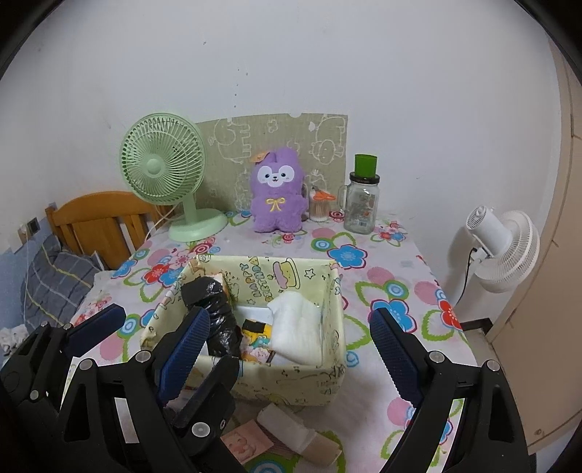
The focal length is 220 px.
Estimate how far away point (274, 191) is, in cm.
51.7
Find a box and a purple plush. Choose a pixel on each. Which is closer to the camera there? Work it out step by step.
Box: pixel (291, 378), depth ≈ 15.9 cm
Purple plush: pixel (278, 193), depth ≈ 51.7 cm
Compare the depths: 15.9 < 51.7
Closer: box
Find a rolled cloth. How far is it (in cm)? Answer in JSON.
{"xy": [297, 330], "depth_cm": 24.3}
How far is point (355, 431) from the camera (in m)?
0.175
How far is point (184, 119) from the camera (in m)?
0.356
